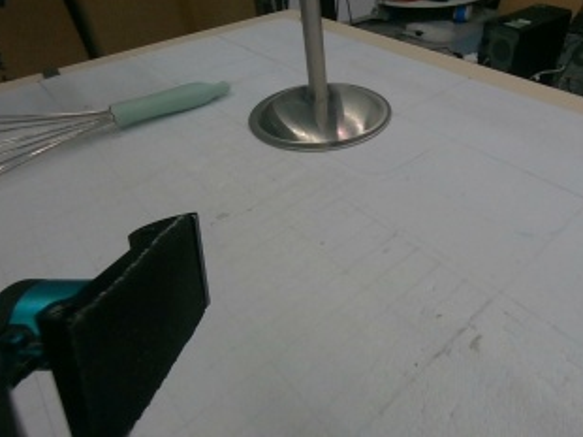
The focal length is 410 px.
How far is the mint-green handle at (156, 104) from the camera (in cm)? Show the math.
Real size ≈ 12.3 cm
Edge pixels: (115, 116), (228, 85)
Apparent size = √((228 − 115)² + (116 − 85)²) = 117 px
Distance = focal length × real size / apparent size = 410 × 12.3 / 117 = 43.1 cm
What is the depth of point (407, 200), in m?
0.318
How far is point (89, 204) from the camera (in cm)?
32.9
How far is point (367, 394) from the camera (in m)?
0.203
